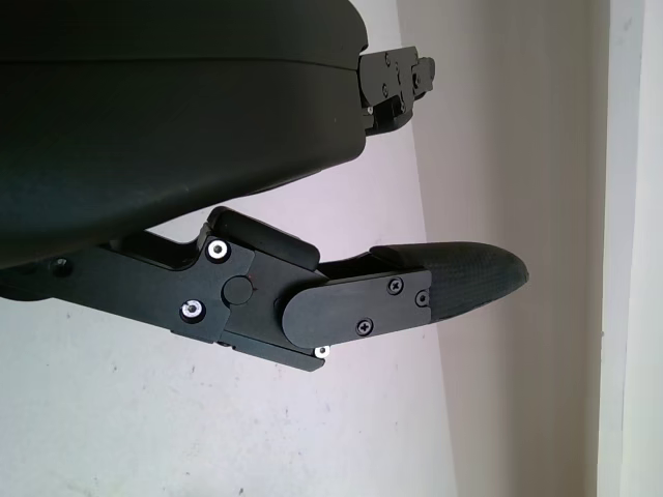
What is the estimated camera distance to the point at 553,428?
382 millimetres

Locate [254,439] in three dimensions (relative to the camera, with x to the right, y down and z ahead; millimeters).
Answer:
(-36, 92, 191)

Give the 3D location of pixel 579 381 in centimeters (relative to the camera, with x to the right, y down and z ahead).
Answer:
(21.7, 12.0, 35.1)

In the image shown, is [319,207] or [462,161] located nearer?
[319,207]

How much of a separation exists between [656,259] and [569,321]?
0.079 meters

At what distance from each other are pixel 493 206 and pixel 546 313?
0.342 ft

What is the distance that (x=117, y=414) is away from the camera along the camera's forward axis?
14.1cm

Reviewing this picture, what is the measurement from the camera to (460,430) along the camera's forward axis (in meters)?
0.416

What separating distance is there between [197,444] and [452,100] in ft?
0.981

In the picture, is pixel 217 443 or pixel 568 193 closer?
pixel 217 443

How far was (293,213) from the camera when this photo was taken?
0.216 metres

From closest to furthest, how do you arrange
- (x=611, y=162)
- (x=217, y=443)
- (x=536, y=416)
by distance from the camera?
(x=217, y=443) < (x=611, y=162) < (x=536, y=416)

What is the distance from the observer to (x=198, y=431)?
0.167 m

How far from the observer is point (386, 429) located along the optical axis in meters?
0.294

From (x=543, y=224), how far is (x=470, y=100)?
11.5 cm

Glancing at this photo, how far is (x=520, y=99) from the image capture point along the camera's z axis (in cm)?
30.6

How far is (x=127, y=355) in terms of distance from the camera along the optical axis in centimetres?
14.4

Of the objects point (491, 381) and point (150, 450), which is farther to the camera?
point (491, 381)

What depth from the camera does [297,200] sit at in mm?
219

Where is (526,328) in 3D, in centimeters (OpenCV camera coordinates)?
(17.5, 7.5, 36.1)

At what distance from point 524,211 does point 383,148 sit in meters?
0.131

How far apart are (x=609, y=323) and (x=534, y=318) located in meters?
0.056

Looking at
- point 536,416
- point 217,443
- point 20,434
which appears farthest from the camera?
point 536,416
